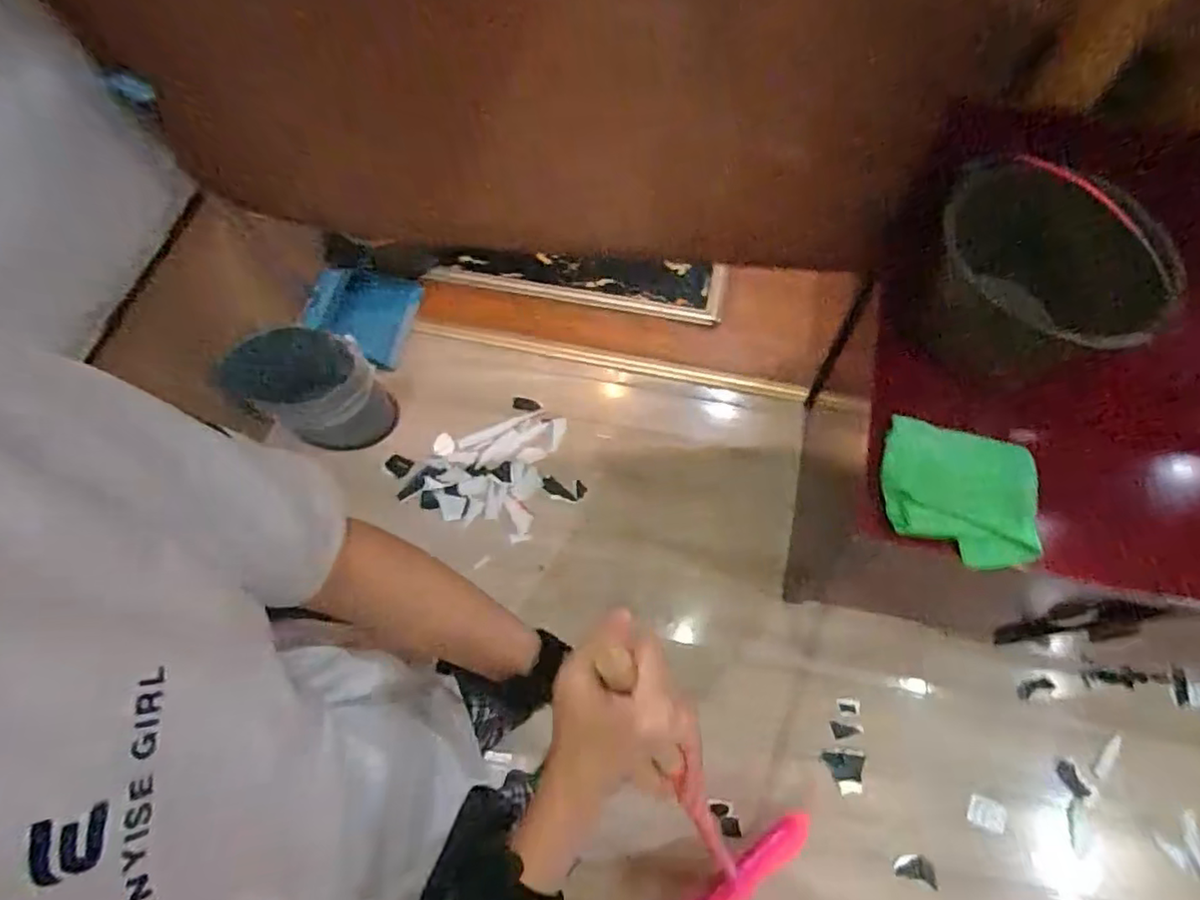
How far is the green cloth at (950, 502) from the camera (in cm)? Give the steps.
Endpoints: (879, 492), (1038, 492)
True span ≈ 20.2 cm
Span in the image = 1038 − 879 = 159 px
Focal length ≈ 600 px
Depth = focal length × true span / span in the image = 600 × 20.2 / 159 = 76.2 cm
